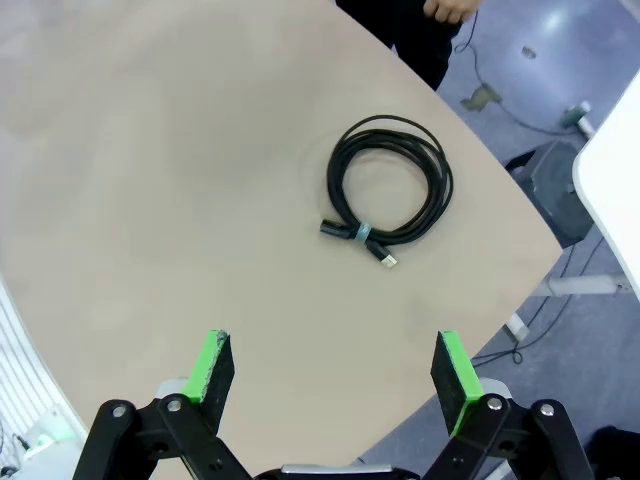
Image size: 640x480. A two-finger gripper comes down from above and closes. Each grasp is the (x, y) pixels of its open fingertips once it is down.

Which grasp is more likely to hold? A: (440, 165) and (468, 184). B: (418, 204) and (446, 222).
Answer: B

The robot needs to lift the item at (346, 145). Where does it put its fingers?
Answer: [[414, 206], [443, 227]]

